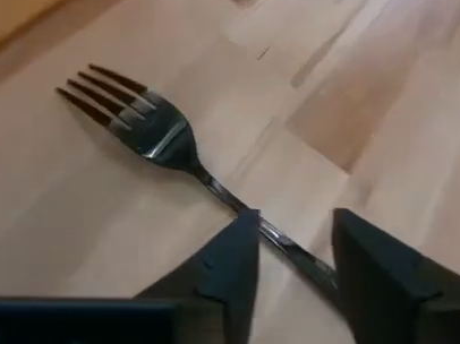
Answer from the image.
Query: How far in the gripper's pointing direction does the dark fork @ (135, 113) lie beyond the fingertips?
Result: Approximately 48mm.
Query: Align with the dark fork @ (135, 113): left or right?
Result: Left.
